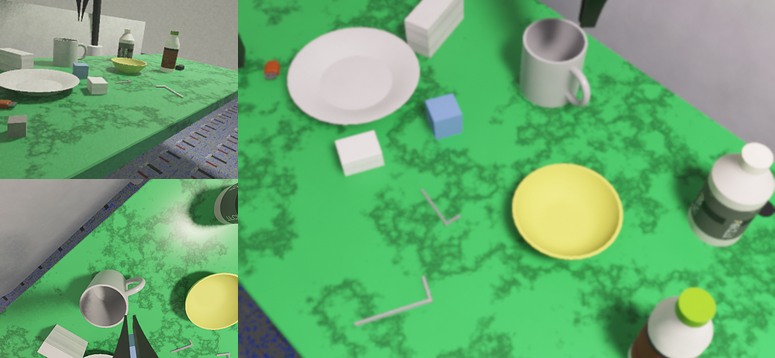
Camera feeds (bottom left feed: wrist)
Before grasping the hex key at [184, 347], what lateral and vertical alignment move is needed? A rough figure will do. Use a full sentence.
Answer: For the TCP to aim directly at the hex key at [184, 347], the required in-plane correction is 0.15 m right and 0.17 m down.
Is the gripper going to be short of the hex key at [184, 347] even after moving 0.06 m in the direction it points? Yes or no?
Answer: yes
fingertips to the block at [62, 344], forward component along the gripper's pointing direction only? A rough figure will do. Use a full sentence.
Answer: Moving straight along its axis, the tool tip reaches the level of the block at [62, 344] after 0.11 m.
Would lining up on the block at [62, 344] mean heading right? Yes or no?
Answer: no
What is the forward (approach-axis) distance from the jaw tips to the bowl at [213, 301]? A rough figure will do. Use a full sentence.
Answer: The axial distance from the jaws to the bowl at [213, 301] is 0.13 m.
